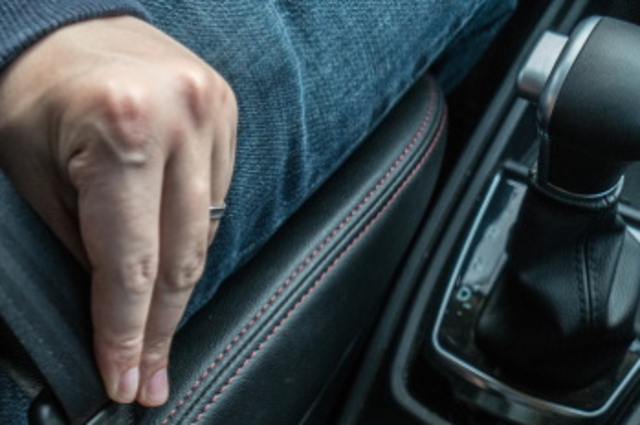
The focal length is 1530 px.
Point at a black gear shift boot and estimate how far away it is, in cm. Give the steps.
Position in the image: (565, 294)
Edge pixels: (534, 387), (596, 198)
Span in the image = √((596 - 534)² + (387 - 198)²) = 199 px
Actual span ≈ 9.4 cm
Distance from the camera = focal length · actual span / span in the image = 1530 · 9.4 / 199 = 72.3 cm
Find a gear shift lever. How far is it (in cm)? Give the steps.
Position in the image: (580, 200)
Edge pixels: (543, 383), (628, 24)
Span in the image = √((628 - 543)² + (383 - 24)²) = 369 px
Actual span ≈ 16.6 cm
Distance from the camera = focal length · actual span / span in the image = 1530 · 16.6 / 369 = 68.8 cm
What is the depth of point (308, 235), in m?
0.688
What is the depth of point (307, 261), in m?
0.679
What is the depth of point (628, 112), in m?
0.630
